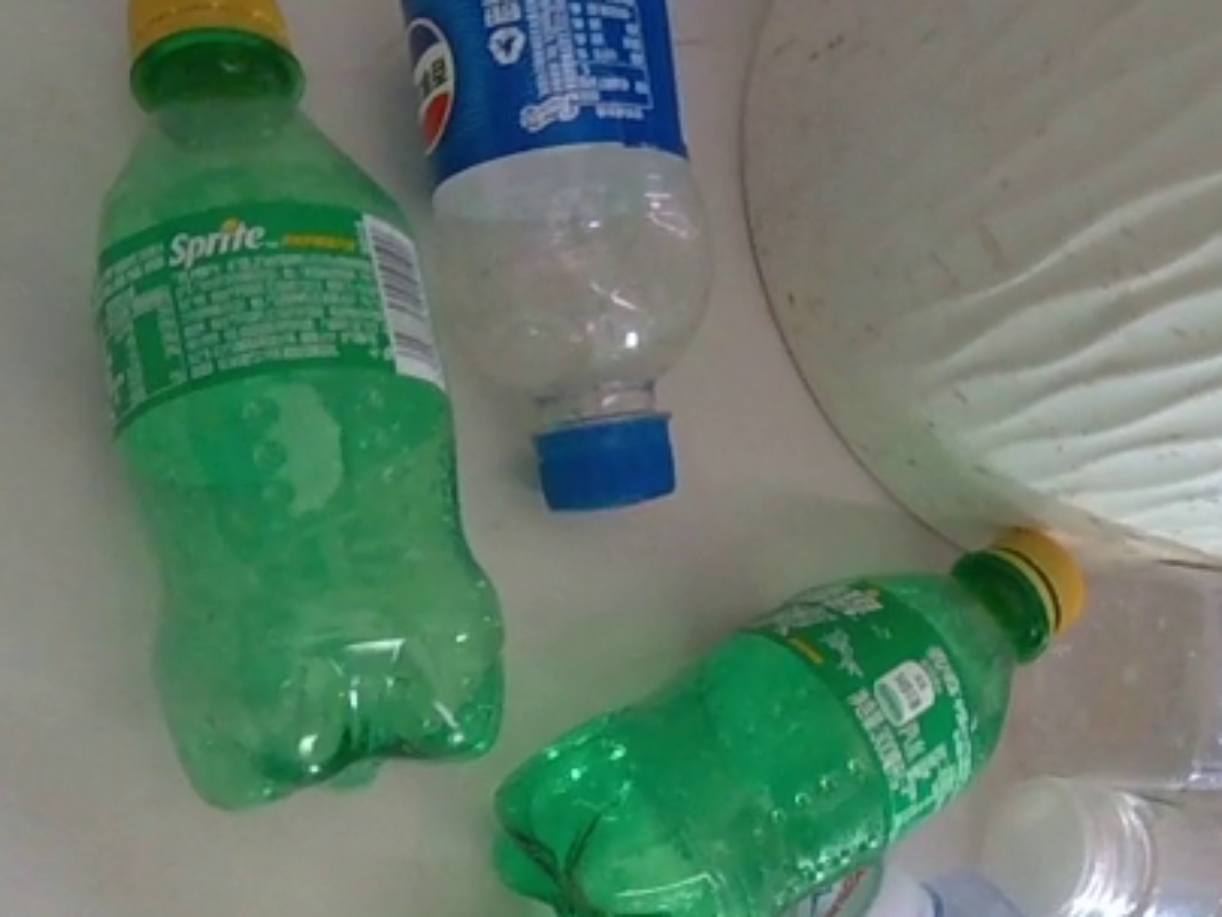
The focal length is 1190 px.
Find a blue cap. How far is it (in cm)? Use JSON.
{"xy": [606, 461], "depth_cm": 25.8}
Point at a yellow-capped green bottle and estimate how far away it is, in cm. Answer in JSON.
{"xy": [688, 815], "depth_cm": 23.2}
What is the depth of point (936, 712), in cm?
25.9
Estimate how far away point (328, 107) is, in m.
0.27
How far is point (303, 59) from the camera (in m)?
0.27
